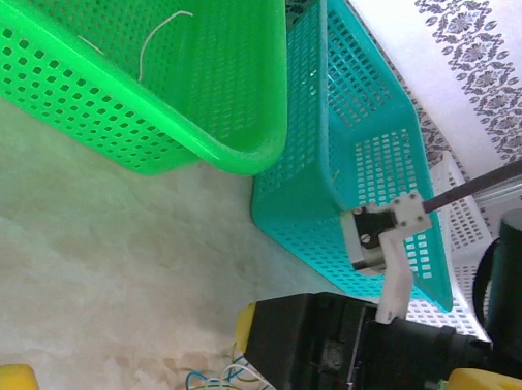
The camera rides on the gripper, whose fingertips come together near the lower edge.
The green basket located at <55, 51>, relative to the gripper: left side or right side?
Left
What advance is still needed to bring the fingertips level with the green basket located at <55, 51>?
116 mm
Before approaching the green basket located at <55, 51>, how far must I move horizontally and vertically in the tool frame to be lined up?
Left by 78 mm / up by 69 mm
